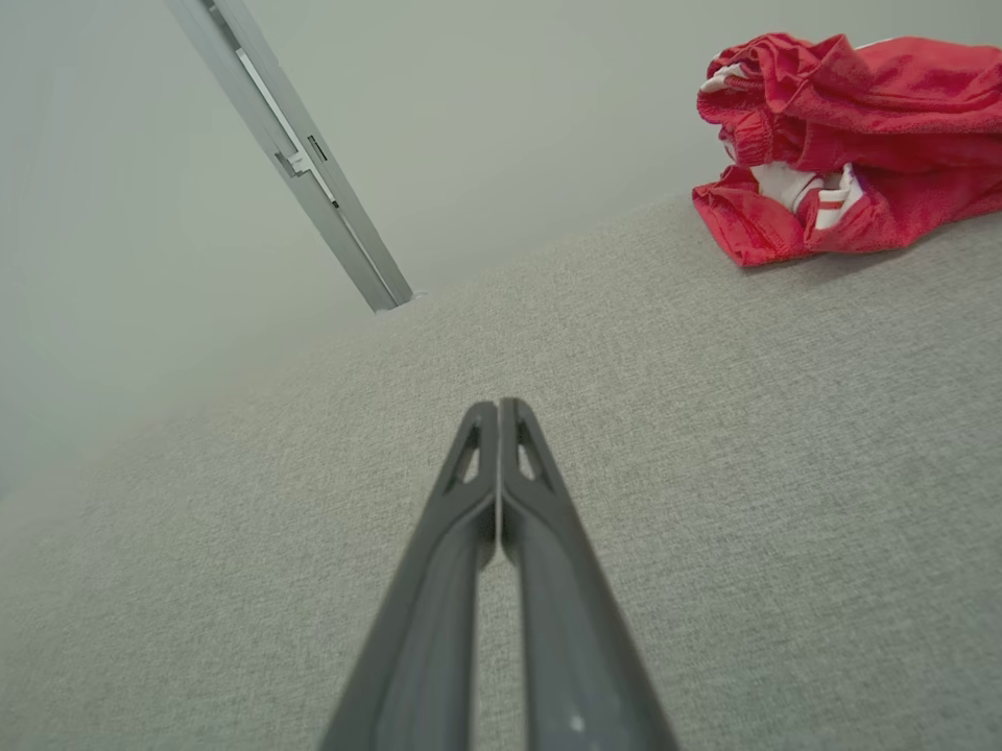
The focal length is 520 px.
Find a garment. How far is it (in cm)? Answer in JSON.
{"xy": [906, 137], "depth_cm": 22.7}
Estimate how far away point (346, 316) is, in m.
0.829
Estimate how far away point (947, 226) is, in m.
0.244
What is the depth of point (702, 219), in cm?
34.4
